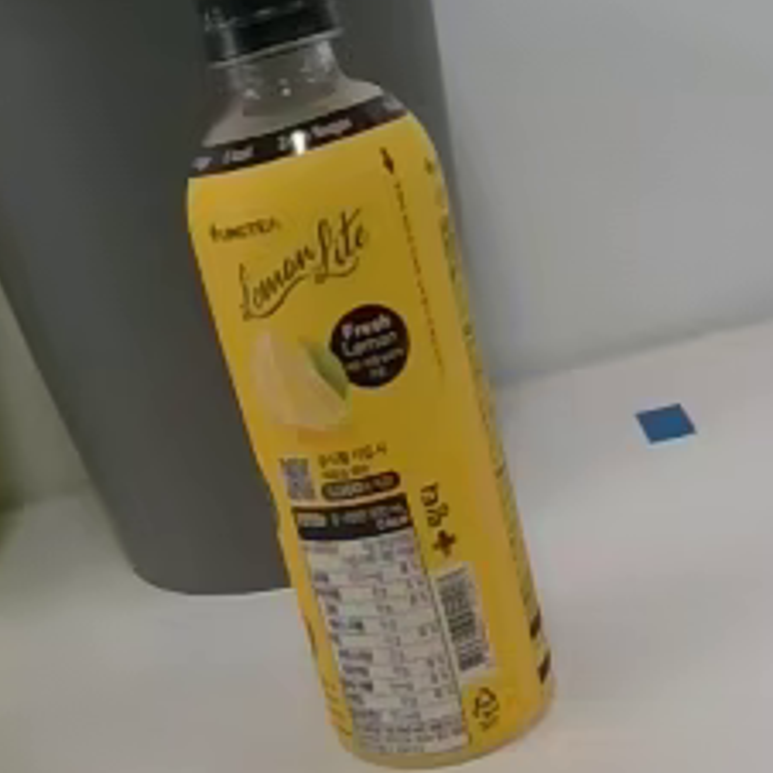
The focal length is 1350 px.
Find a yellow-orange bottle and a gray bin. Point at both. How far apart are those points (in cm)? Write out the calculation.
Yellow-orange bottle: pixel (323, 241), depth ≈ 30.6 cm
Gray bin: pixel (73, 118), depth ≈ 42.8 cm
Difference in the image plane ≈ 10.2 cm
Depth difference = 42.8 - 30.6 = 12.2 cm
Straight-line distance = √(difference in the image plane² + depth difference²) = √(10.2² + 12.2²) = 15.9 cm
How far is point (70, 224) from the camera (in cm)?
45.1
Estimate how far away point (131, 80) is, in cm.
41.9
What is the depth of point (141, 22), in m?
0.410
